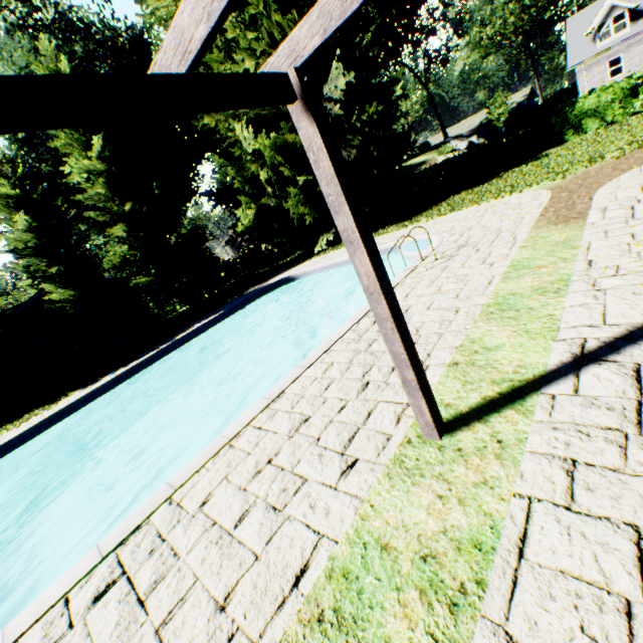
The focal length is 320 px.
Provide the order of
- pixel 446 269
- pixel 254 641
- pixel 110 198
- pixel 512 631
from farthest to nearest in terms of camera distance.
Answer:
pixel 110 198 → pixel 446 269 → pixel 254 641 → pixel 512 631

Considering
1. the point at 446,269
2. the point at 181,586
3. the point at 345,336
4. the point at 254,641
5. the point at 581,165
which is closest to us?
the point at 254,641

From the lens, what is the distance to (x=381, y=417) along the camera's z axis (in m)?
3.49

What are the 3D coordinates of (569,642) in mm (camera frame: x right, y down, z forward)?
(1146, 1486, 1488)

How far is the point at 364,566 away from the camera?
7.16 feet

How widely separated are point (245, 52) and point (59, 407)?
18.0m

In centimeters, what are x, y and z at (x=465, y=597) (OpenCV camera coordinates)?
(81, 155, 180)

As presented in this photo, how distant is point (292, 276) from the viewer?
16766mm

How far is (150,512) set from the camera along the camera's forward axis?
3.63m

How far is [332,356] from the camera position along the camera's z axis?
548cm

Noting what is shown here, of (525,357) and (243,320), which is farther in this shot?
(243,320)

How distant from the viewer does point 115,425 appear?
11.9m

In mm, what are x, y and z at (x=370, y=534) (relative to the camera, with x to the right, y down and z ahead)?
(358, 1568, 2361)

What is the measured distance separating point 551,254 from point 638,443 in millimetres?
4236

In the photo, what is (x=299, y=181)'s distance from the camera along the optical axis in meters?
17.2

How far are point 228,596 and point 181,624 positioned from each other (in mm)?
376

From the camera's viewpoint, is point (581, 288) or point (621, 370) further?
point (581, 288)

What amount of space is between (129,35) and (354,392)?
38.1 meters

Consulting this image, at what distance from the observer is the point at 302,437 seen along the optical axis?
148 inches

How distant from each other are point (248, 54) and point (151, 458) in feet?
62.1

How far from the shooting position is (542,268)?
512 cm

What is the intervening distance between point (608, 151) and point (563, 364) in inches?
493

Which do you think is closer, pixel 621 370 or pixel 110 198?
pixel 621 370
